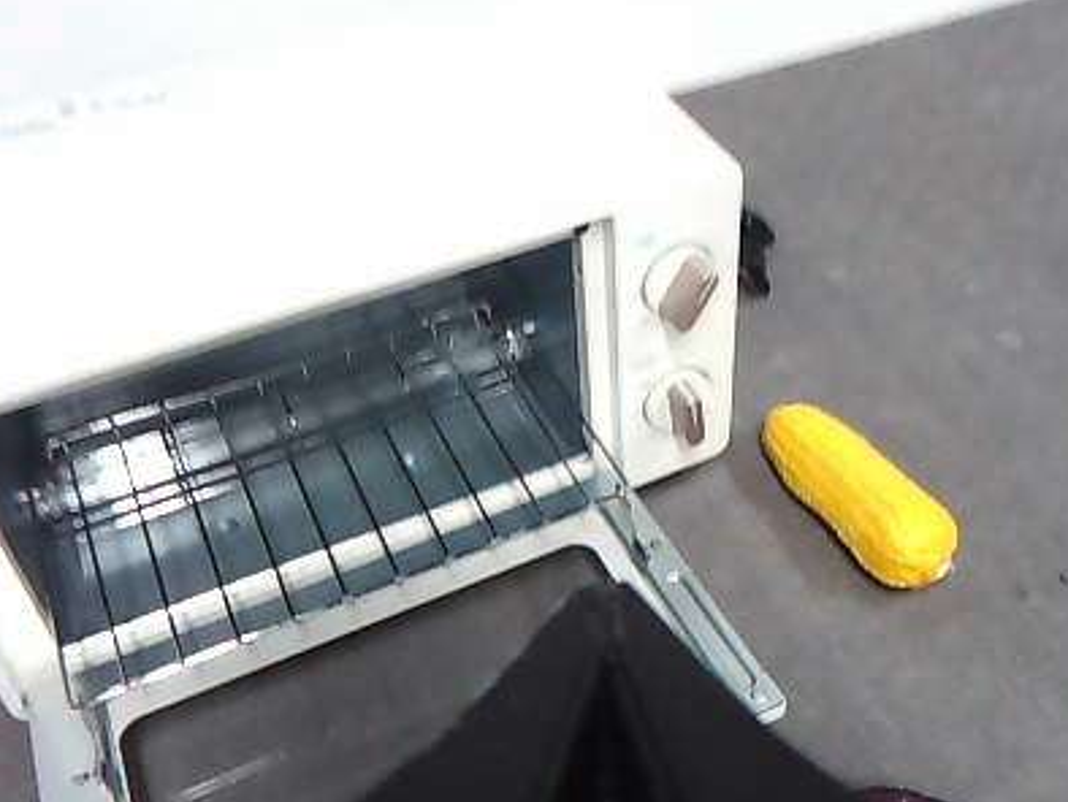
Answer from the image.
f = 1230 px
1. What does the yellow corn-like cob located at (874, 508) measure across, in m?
0.044 metres
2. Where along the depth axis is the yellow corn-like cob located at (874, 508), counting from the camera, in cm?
60.0 centimetres
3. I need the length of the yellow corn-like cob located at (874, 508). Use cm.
12.7 centimetres
